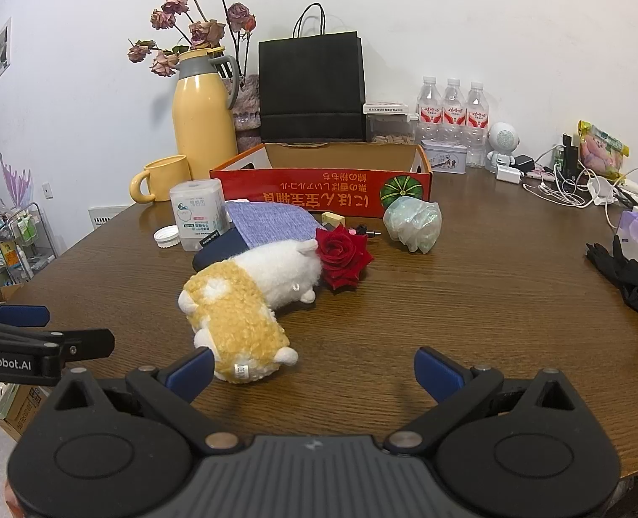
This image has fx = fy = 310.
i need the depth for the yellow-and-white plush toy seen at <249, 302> 20.4 cm
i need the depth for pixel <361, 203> 42.5 cm
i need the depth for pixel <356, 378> 20.4 cm
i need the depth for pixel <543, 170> 66.2 cm
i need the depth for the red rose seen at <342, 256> 26.5 cm
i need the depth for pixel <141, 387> 7.1 cm
